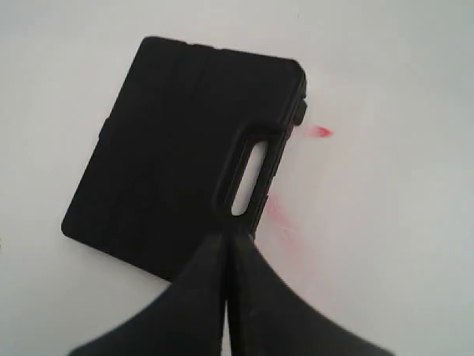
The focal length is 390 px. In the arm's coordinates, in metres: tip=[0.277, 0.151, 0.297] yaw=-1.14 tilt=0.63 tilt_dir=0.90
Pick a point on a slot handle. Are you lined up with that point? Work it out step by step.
Slot handle: at (247, 177)
Where the gripper would land, going straight down: (309, 262)
Offset right in the image ≈ -0.070 m
Offset up in the image ≈ 0.097 m
Image right, in the arm's axes = (cos(yaw), sin(yaw)) = (cos(-1.14), sin(-1.14)) = (0.418, -0.909)
Image up, in the arm's axes = (-sin(yaw), cos(yaw)) = (0.909, 0.418)
Move = offset right × image right + offset up × image up = -0.070 × (0.418, -0.909) + 0.097 × (0.909, 0.418) = (0.059, 0.104) m
Target = tip + move = (0.277, 0.151) + (0.059, 0.104) = (0.336, 0.255) m
Length of the move = √(0.059² + 0.104²) = 0.120 m
Lined up (within 0.02 m)? 0.120 ≥ 0.02, so no
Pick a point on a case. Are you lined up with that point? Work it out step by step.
Case: at (168, 157)
Where the gripper would land, going straight down: (309, 262)
Offset right in the image ≈ -0.150 m
Offset up in the image ≈ 0.113 m
Image right, in the arm's axes = (cos(yaw), sin(yaw)) = (cos(-1.14), sin(-1.14)) = (0.418, -0.909)
Image up, in the arm's axes = (-sin(yaw), cos(yaw)) = (0.909, 0.418)
Move = offset right × image right + offset up × image up = -0.150 × (0.418, -0.909) + 0.113 × (0.909, 0.418) = (0.040, 0.184) m
Target = tip + move = (0.277, 0.151) + (0.040, 0.184) = (0.317, 0.335) m
Length of the move = √(0.040² + 0.184²) = 0.188 m
Lined up (within 0.02 m)? 0.188 ≥ 0.02, so no
